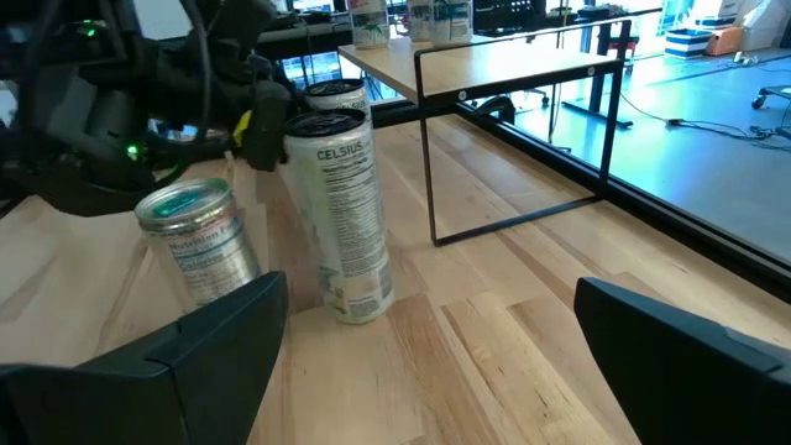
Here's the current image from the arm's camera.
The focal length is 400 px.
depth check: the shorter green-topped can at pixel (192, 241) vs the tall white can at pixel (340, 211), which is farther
The more distant is the tall white can.
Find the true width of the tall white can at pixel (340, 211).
The tall white can at pixel (340, 211): about 5 centimeters.
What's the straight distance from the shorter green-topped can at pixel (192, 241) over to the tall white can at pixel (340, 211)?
Roughly 9 centimeters.
